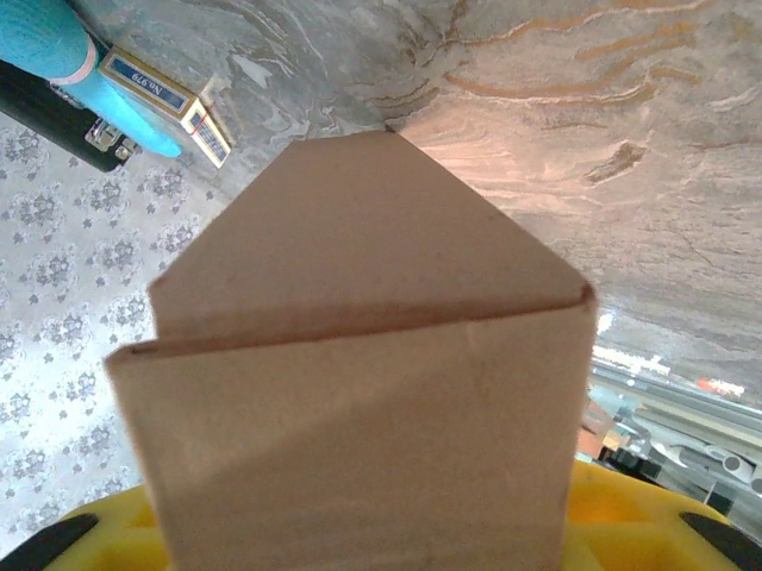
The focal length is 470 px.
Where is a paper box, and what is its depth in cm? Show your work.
Location: (355, 393)
Opposite edges: (118, 351), (589, 351)
Span in pixels = 589 - 118 = 471 px
True span ≈ 4.3 cm
Distance = focal length · true span / span in pixels = 470 · 4.3 / 471 = 4.3 cm
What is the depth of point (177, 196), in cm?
70.5
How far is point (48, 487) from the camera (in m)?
0.68
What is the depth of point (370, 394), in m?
0.04
